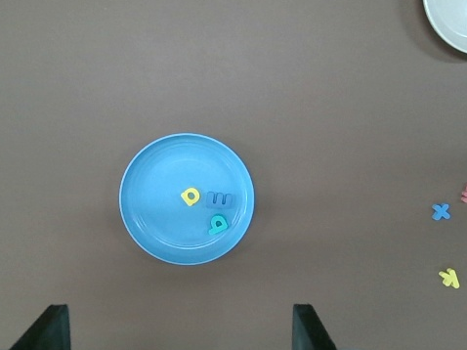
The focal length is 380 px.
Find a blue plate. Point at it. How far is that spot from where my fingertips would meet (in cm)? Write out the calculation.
Where the fingertips would meet: pixel (182, 312), depth ≈ 16.4 cm
Blue plate: pixel (182, 231), depth ≈ 57.8 cm
Forward = object depth - fingertip depth = 57.8 - 16.4 = 41.4 cm
Right of the fingertips ≈ -2.6 cm
Down from the fingertips ≈ 3.1 cm
Straight-line distance = √(forward² + right² + down²) = √(41.4² + (-2.6)² + 3.1²) = 41.6 cm
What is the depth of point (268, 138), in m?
0.566
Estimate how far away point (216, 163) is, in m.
0.563
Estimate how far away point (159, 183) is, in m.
0.567
